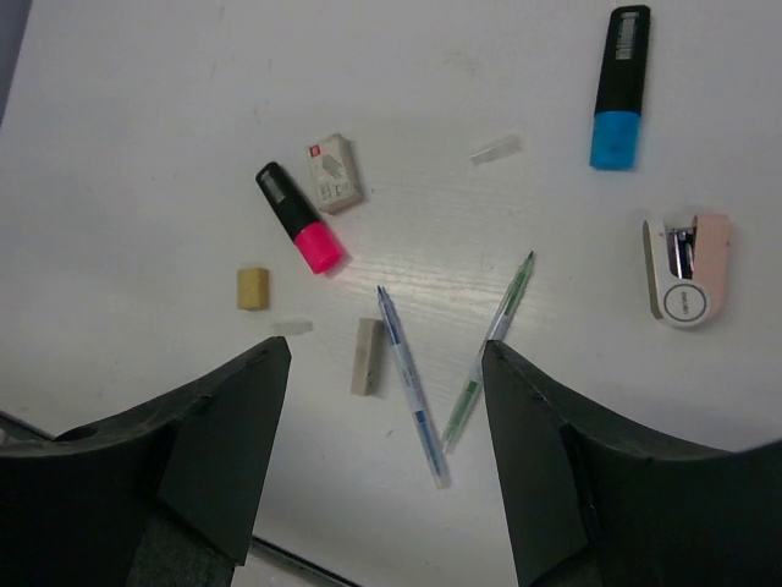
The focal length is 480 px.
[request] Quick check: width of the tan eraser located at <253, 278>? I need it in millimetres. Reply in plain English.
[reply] A gripper closing on the tan eraser located at <253, 278> needs an opening of about 25 millimetres.
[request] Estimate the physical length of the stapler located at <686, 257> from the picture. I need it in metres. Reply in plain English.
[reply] At its longest, the stapler located at <686, 257> measures roughly 0.056 metres.
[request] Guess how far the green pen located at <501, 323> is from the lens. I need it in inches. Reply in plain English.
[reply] From where the picture was taken, the green pen located at <501, 323> is about 12.4 inches away.
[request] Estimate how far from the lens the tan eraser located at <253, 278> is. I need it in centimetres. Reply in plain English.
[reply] Seen from the camera, the tan eraser located at <253, 278> lies at a depth of 38.3 centimetres.
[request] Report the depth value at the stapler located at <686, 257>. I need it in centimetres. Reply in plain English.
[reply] Looking through the camera, the stapler located at <686, 257> is about 26.5 centimetres away.
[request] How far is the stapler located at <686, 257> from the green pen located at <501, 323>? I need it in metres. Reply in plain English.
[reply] The estimated distance from the green pen located at <501, 323> to the stapler located at <686, 257> is 0.113 metres.
